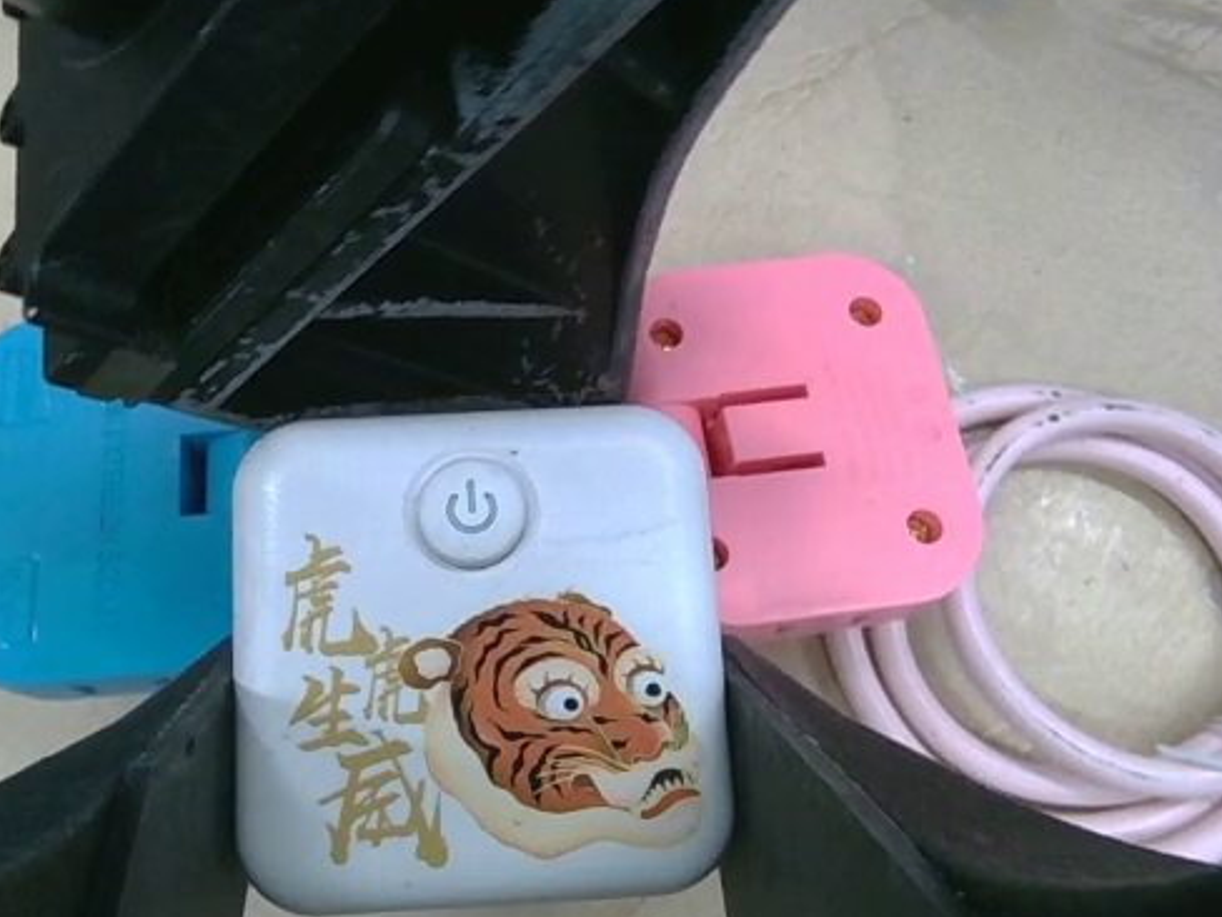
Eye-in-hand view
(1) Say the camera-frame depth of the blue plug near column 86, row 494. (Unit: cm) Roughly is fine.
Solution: 18 cm
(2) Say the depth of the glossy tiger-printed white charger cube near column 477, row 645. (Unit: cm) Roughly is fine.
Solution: 12 cm
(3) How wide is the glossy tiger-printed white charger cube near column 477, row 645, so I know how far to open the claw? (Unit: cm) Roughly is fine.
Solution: 6 cm
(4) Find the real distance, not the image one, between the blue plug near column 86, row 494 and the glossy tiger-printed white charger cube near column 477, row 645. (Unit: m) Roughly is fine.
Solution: 0.09 m
